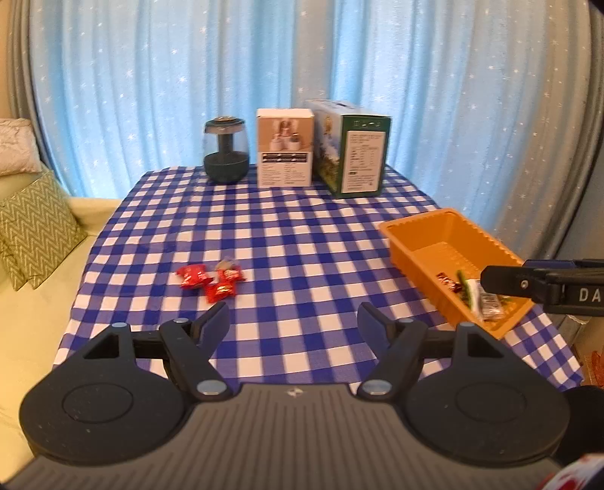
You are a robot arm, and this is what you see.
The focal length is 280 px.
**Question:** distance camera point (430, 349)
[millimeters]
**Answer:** 84 mm.

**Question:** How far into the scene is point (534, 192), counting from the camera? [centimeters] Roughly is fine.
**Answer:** 90 cm.

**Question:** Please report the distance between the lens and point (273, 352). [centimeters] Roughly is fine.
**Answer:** 33 cm.

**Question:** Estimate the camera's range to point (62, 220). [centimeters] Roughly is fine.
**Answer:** 91 cm.

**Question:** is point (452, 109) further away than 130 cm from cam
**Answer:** No.

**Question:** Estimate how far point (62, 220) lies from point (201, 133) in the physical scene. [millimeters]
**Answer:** 725 mm.

